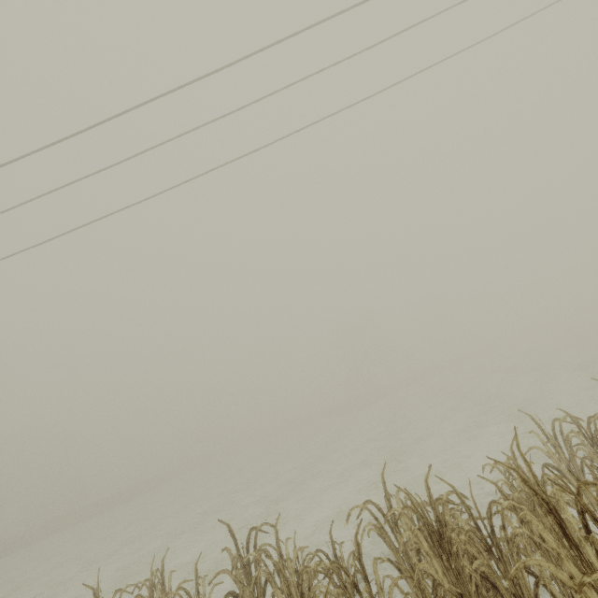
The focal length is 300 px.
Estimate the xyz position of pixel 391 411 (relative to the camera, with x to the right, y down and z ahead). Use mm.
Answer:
(9556, 11573, 30734)

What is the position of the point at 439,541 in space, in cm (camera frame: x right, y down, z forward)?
(149, 256, 316)

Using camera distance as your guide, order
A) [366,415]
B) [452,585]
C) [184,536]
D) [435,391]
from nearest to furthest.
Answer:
[452,585] → [184,536] → [435,391] → [366,415]

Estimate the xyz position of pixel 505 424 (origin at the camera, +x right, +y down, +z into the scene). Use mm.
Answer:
(8274, 5024, 11953)

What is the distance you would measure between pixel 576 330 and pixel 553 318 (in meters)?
22.3

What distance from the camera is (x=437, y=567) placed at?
3027mm

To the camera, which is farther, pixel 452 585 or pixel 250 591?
pixel 250 591

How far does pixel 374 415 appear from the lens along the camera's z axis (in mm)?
33219

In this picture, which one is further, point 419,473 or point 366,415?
point 366,415

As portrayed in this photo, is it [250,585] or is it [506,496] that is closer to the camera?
[506,496]

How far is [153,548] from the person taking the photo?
589 inches

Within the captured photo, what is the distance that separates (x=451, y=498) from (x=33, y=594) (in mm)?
21140

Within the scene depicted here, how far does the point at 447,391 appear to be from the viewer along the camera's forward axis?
96.8 feet

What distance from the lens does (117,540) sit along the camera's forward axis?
20.5m

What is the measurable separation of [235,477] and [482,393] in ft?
74.3

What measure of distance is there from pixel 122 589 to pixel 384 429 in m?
20.8

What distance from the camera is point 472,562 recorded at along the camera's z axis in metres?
3.35

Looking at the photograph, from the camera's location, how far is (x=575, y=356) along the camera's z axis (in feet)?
70.8

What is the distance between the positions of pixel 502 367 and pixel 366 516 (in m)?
31.3

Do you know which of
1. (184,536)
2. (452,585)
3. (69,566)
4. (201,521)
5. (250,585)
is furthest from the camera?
(69,566)
